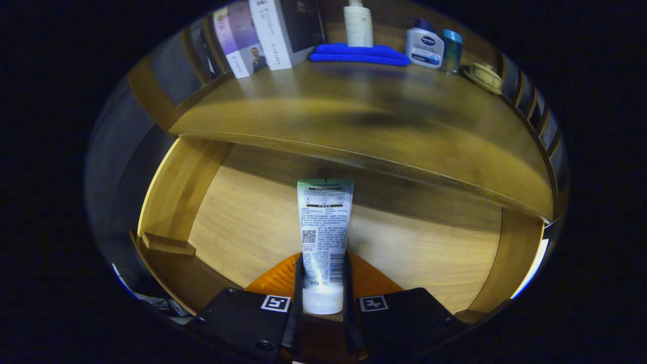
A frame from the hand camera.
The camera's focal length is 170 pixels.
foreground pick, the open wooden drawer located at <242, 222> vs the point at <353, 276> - The point at <353, 276>
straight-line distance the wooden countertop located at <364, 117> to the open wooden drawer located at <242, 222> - 8 inches
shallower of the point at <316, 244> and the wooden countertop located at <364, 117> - The wooden countertop located at <364, 117>
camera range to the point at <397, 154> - 3 inches
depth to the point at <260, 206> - 8 inches
